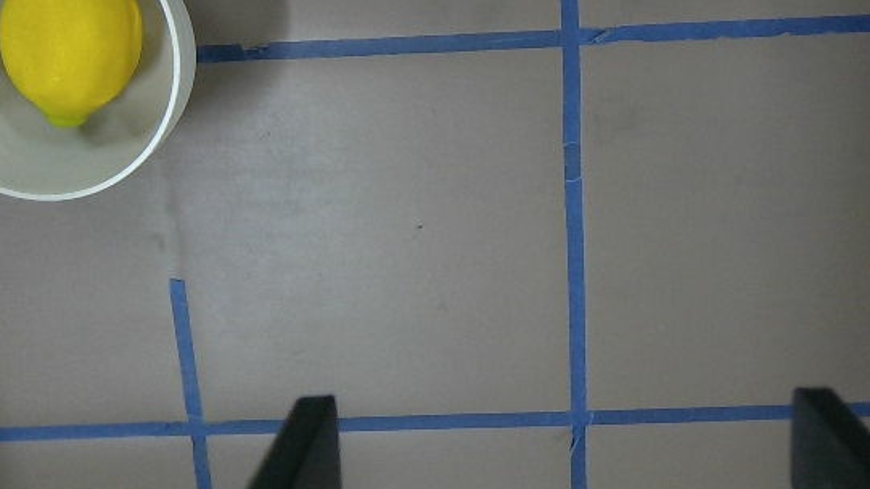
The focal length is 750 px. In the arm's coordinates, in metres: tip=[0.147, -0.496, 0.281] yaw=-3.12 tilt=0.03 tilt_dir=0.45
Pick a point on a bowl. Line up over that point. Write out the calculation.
Bowl: pixel (86, 174)
Going straight down, the gripper lands at: (539, 178)
Offset right in the image ≈ -0.239 m
Offset up in the image ≈ 0.015 m
Image right, in the arm's axes = (cos(yaw), sin(yaw)) = (cos(-3.12), sin(-3.12)) = (-1.000, -0.022)
Image up, in the arm's axes = (-sin(yaw), cos(yaw)) = (0.022, -1.000)
Move = offset right × image right + offset up × image up = -0.239 × (-1.000, -0.022) + 0.015 × (0.022, -1.000) = (0.239, -0.010) m
New position = tip + move = (0.147, -0.496) + (0.239, -0.010) = (0.386, -0.506) m
Distance to move = √(0.239² + (-0.010)²) = 0.239 m
Already lined up (within 0.02 m)? 0.239 ≥ 0.02, so no
